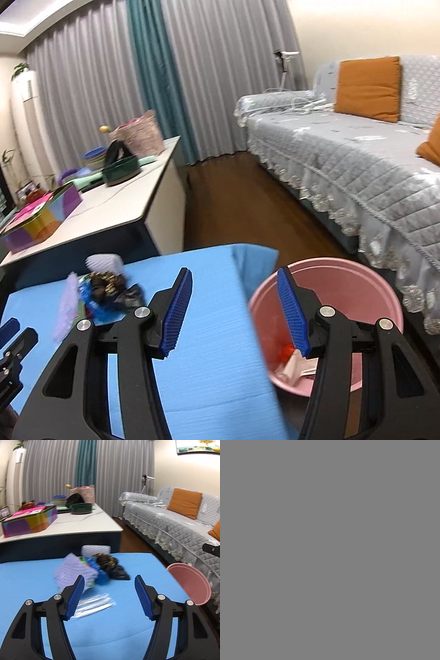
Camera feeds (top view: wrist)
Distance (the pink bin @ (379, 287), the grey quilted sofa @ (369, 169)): 0.297 m
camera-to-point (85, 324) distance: 0.063 m
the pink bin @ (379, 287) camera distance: 0.265 m
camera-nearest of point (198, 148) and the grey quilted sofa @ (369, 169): The grey quilted sofa @ (369, 169)
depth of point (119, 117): 1.807 m
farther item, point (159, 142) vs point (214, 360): Point (159, 142)
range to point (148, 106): 1.797 m
